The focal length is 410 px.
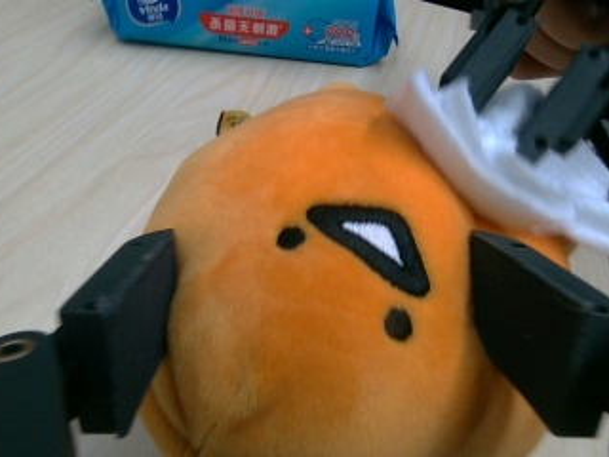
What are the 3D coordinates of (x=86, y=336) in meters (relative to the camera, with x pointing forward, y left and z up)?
(0.059, 0.032, -0.016)

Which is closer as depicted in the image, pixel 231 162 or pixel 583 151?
pixel 231 162

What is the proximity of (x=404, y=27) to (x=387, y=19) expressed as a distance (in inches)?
3.41

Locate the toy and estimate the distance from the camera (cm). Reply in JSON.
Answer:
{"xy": [318, 315], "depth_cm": 7.5}

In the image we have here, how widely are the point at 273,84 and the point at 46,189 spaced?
15.8 centimetres

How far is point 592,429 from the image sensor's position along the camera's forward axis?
0.210 feet

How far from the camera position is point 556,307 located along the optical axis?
0.067 metres

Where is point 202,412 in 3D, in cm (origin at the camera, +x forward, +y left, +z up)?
(7.2, 1.8, -3.3)

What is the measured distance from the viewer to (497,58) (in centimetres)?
11.4

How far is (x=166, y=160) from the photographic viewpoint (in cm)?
22.2

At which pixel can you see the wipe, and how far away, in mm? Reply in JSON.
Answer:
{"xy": [509, 172], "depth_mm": 102}

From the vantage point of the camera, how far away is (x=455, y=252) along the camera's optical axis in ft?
0.290

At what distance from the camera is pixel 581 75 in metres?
0.106

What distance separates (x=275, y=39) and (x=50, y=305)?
224 millimetres

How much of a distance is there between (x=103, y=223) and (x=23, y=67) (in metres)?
0.154

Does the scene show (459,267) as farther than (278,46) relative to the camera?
No

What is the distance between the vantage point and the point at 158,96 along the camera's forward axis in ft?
0.848

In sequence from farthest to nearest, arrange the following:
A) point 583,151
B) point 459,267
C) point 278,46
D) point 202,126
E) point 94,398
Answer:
1. point 278,46
2. point 202,126
3. point 583,151
4. point 459,267
5. point 94,398

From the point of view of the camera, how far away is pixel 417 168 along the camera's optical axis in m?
0.092
